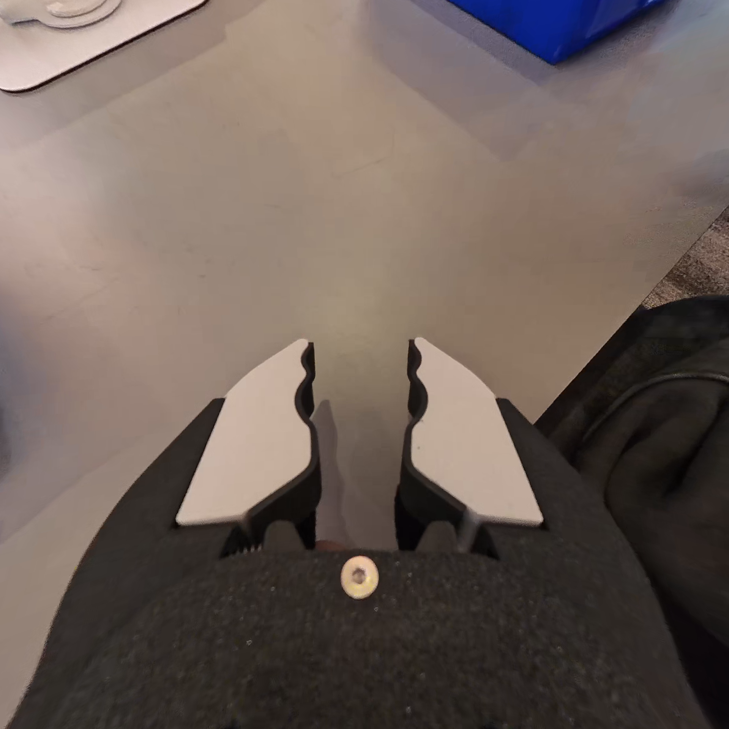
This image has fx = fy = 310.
whats closer to the camera pixel column 70, row 576 or the bare grey table near column 276, row 236
Answer in JSON. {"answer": "pixel column 70, row 576"}
Pixel column 480, row 441 from pixel column 344, row 331, distance (m)? Answer in JSON. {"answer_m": 0.124}
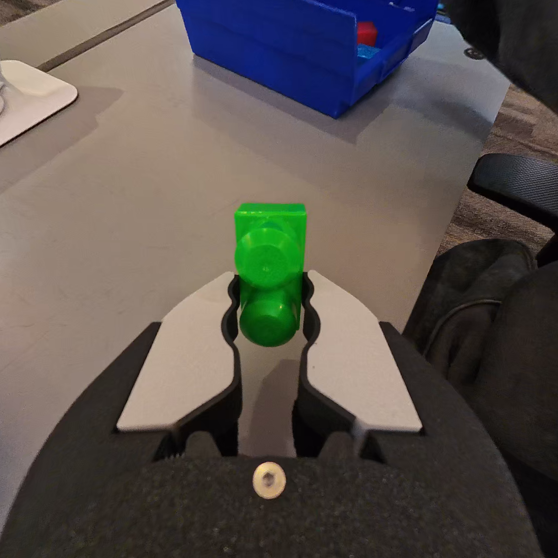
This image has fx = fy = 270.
whats closer to the camera the grey table near column 110, row 234 or the red block near column 367, row 32
Answer in JSON. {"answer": "grey table"}
Pixel column 539, row 298 from the blue bin near column 282, row 44, distance (m)? Answer in JSON. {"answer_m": 0.371}
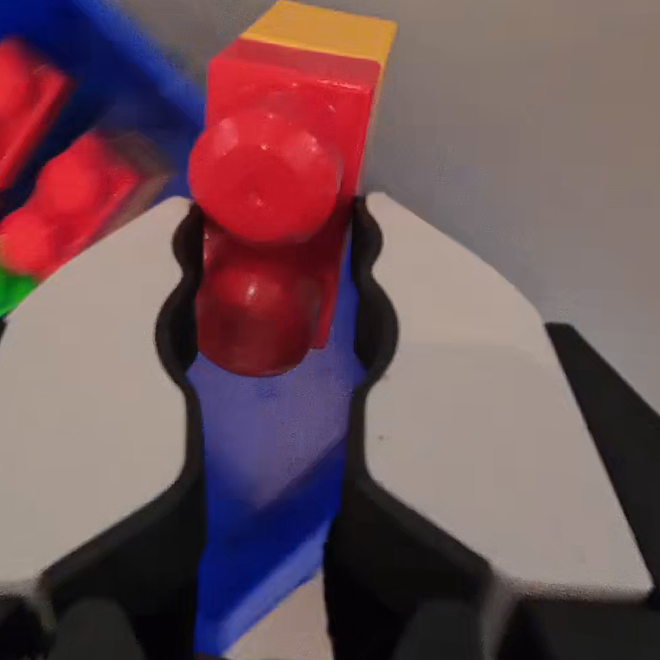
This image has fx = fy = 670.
whats closer to the camera the red two-stud block near column 279, row 189 or the yellow block near column 331, row 30
Answer in JSON. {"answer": "red two-stud block"}
The red two-stud block near column 279, row 189 from pixel column 423, row 244, distance (m)? Answer in JSON. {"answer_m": 0.025}
